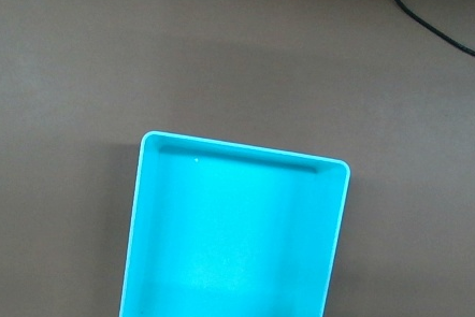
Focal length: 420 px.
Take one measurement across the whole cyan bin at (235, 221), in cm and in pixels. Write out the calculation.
True span ≈ 24.1 cm
Edges: (127, 261), (327, 289)
Span in pixels = √((327 - 127)² + (289 - 261)²) = 202 px
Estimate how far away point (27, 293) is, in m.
0.58
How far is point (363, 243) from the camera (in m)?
0.58
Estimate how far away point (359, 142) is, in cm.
56.8
